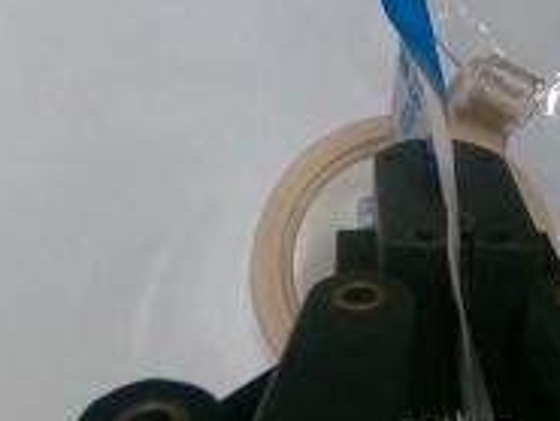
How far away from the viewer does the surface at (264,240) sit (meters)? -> about 0.161 meters
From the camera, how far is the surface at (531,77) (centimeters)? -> about 15.4 centimeters
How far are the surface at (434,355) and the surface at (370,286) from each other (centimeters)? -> about 1.5 centimeters
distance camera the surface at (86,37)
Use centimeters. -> about 26.7 centimeters
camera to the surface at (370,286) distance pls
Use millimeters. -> about 82 millimeters
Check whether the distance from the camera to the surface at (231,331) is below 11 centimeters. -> no
